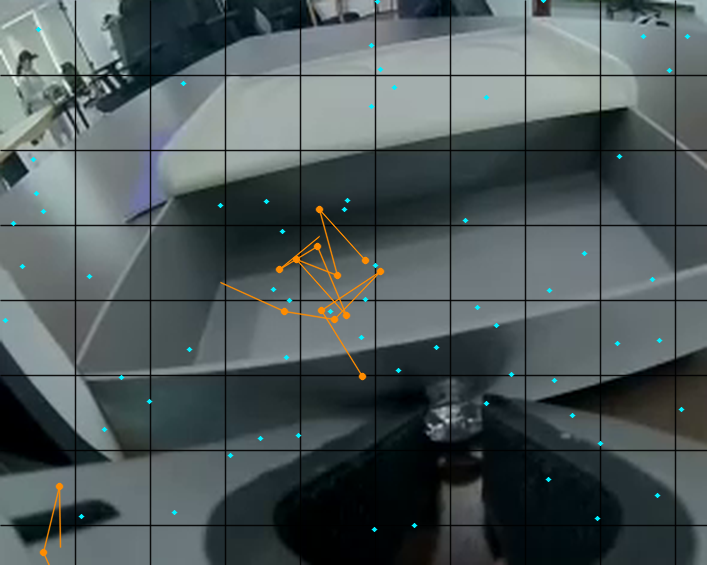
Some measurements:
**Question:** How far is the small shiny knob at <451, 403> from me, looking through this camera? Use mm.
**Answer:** roughly 103 mm

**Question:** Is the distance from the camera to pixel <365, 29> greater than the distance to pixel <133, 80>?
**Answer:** nope

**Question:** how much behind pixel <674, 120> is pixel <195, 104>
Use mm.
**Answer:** roughly 333 mm

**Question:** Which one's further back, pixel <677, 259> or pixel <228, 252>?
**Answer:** pixel <228, 252>

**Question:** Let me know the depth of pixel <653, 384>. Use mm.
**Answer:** roughly 116 mm

